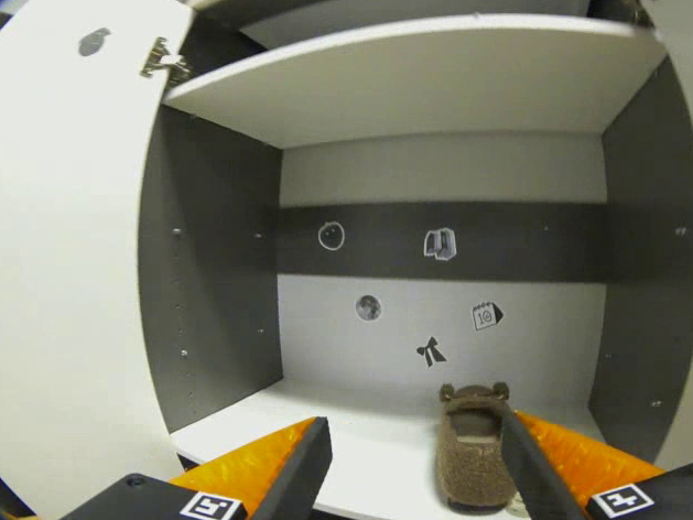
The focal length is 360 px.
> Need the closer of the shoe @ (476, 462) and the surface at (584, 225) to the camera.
shoe @ (476, 462)
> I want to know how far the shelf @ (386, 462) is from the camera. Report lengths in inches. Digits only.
12.7
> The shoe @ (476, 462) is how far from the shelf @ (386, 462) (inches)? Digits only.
5.8
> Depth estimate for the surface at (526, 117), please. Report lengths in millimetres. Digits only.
368
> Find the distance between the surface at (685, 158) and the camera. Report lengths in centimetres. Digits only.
15.8
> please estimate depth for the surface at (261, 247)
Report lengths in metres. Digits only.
0.539
